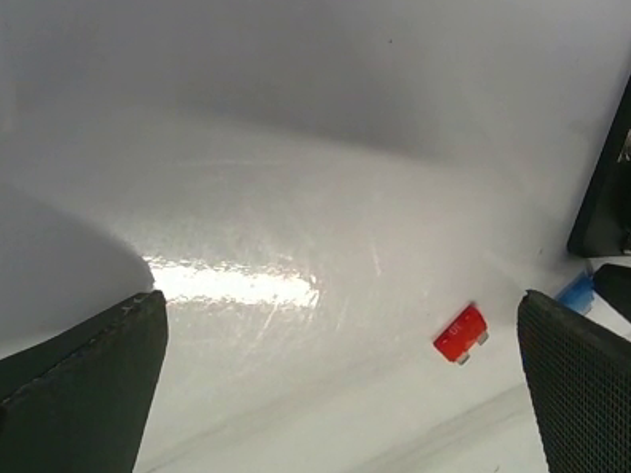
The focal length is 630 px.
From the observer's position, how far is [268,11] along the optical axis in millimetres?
138

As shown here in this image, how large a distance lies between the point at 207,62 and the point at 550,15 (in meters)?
0.10

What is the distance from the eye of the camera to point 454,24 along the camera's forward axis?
6.31 inches

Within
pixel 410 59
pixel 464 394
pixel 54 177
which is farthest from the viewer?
pixel 464 394

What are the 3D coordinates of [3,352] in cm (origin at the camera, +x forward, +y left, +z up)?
(14.7, 7.2, -2.7)

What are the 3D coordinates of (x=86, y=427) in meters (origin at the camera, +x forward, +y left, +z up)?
(0.105, 0.038, -0.032)

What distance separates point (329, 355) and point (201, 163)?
77 millimetres

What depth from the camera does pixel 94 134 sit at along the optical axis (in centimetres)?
13.4

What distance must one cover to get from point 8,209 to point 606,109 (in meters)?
0.18

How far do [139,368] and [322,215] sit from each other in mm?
62

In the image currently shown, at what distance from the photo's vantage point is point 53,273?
14.3 centimetres

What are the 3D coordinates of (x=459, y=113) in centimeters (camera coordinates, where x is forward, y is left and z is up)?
(17.4, -4.1, 3.5)

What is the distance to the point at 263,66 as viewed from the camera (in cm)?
14.3

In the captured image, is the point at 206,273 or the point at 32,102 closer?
the point at 32,102

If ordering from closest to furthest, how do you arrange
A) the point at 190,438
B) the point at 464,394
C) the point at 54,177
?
the point at 54,177 < the point at 190,438 < the point at 464,394

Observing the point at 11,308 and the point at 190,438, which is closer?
the point at 11,308

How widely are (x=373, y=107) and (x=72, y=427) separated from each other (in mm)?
103

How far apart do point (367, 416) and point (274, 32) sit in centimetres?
13.3

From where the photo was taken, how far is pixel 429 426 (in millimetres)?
233

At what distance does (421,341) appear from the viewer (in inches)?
8.24

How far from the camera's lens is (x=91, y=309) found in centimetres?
15.1

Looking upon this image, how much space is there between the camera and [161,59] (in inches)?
5.23

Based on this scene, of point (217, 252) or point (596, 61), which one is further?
point (596, 61)
